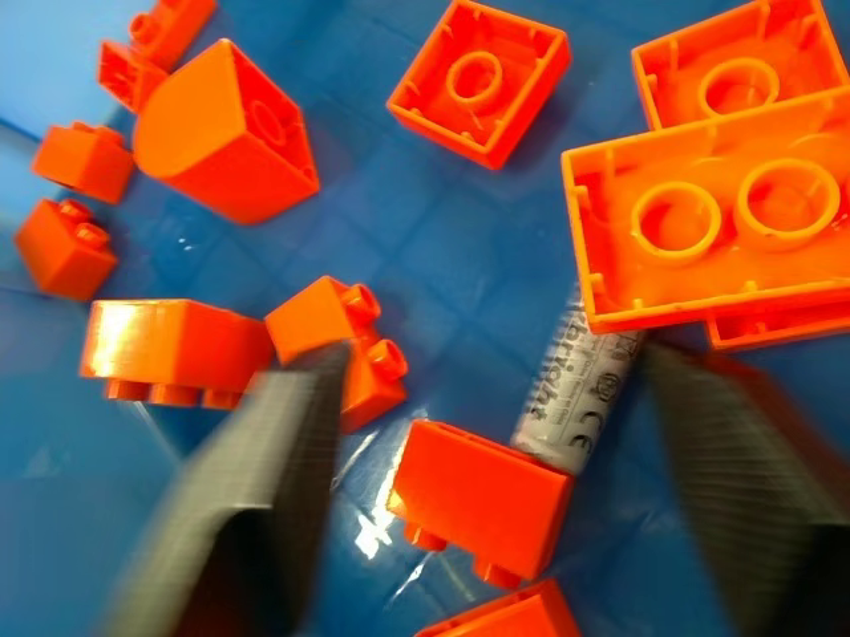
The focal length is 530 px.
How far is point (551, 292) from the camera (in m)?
0.127
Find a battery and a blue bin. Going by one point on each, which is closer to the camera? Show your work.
Battery: at (586, 368), depth ≈ 10.5 cm
Blue bin: at (461, 246), depth ≈ 13.9 cm
Compare the depths: 10.5 < 13.9
Answer: battery
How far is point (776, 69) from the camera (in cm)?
9.9
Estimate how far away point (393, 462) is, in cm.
13.3
